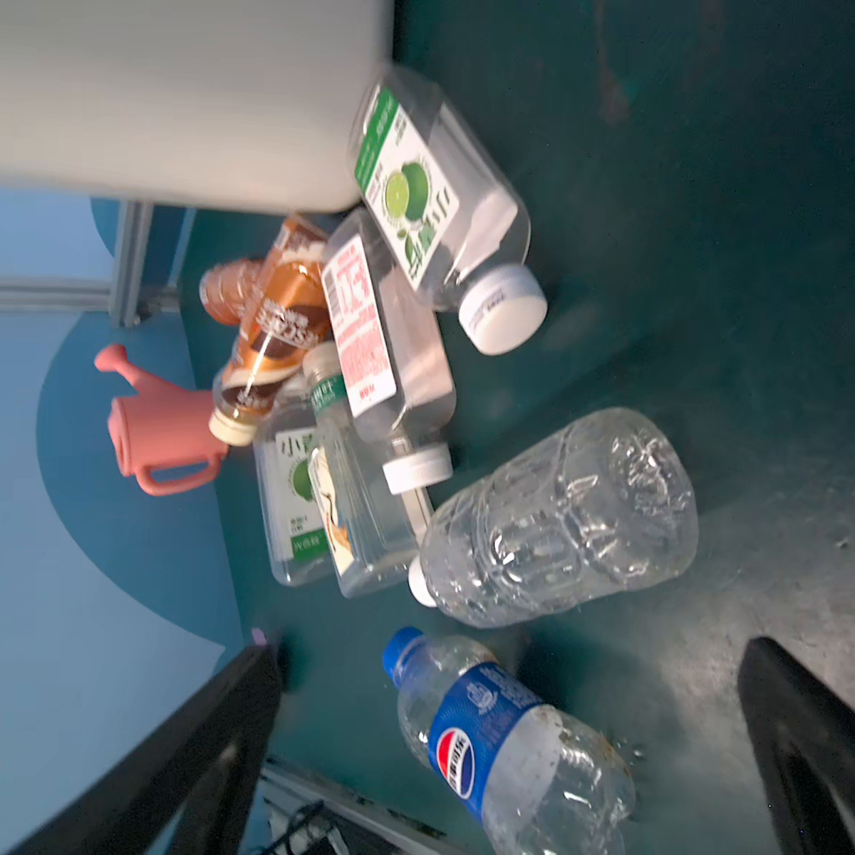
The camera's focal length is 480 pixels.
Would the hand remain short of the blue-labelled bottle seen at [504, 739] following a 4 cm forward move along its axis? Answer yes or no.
yes
